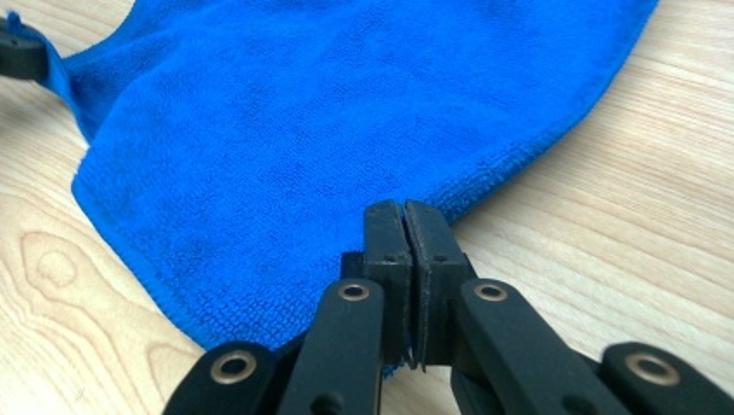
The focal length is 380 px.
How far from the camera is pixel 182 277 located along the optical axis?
133mm

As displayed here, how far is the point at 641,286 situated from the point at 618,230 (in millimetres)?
20

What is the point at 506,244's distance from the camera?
13.4 cm

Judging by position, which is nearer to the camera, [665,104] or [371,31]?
[665,104]

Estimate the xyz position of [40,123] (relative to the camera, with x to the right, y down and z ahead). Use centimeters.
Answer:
(-19.1, -4.9, 21.9)

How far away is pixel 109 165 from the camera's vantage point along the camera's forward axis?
178 mm

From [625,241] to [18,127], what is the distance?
315mm

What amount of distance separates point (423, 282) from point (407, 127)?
3.93 inches

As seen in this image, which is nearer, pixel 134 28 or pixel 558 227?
pixel 558 227

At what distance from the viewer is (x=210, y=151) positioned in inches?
6.88

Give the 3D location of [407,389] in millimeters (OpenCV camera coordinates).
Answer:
(13, 57, 116)

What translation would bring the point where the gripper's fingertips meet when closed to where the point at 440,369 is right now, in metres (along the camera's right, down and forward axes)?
(0.014, 0.044, 0.005)

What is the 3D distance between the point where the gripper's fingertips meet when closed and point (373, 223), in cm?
2.1

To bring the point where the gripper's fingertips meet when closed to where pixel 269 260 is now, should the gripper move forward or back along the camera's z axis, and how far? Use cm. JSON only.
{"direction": "forward", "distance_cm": 2.0}

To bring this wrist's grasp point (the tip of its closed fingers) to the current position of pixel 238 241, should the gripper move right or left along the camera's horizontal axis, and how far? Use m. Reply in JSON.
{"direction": "left", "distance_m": 0.057}

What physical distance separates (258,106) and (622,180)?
16.0 cm

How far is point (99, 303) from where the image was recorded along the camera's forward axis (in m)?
0.148

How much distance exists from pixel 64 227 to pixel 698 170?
10.39 inches

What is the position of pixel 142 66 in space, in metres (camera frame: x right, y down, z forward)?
(-0.131, -0.082, 0.219)

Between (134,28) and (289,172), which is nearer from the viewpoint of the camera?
(289,172)

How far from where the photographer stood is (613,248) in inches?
5.00

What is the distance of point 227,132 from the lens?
17.9cm

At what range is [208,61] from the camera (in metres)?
0.206

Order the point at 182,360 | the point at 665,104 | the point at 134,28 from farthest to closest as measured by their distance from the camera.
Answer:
the point at 134,28 > the point at 665,104 > the point at 182,360

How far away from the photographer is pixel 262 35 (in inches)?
8.45

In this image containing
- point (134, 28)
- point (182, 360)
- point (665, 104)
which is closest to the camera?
point (182, 360)
